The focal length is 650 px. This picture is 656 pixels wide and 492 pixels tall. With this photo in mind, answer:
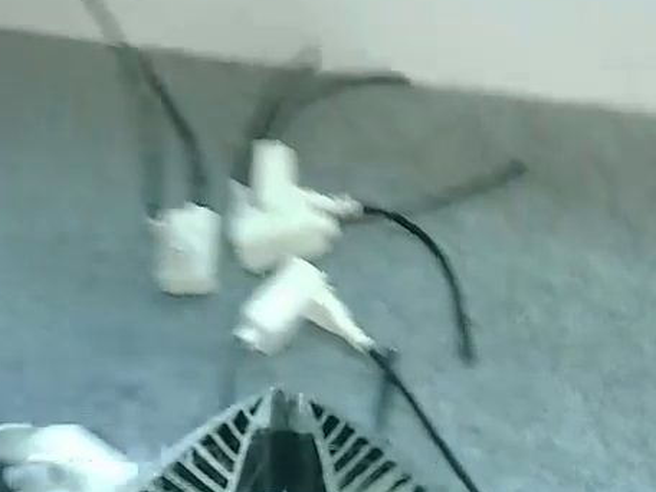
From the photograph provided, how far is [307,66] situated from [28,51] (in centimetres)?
21.7

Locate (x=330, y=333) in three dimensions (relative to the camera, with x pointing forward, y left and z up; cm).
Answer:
(35.5, -0.1, -4.8)

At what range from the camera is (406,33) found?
1.465 ft

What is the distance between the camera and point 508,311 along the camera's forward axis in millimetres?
354

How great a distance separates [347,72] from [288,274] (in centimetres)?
19.3

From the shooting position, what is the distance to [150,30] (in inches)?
20.14

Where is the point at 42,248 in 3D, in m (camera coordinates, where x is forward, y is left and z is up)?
(0.402, 0.174, -0.002)

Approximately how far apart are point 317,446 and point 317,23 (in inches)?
16.15

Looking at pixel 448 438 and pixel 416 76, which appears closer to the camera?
pixel 448 438

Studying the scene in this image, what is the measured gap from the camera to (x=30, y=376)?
354 mm

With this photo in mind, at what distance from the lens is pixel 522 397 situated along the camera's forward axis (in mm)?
325

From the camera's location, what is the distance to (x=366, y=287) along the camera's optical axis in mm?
369

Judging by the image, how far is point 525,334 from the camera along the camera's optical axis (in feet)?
1.13

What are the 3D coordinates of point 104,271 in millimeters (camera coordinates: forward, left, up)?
(389, 133, -15)

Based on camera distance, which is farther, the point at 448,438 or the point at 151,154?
the point at 151,154

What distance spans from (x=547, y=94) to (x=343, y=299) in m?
0.21

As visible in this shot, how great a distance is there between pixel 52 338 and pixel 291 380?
0.14 meters

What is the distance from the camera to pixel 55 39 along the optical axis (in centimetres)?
51.5

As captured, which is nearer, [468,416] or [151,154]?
[468,416]

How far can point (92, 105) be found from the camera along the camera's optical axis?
0.47 m

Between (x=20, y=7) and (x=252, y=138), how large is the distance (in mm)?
243
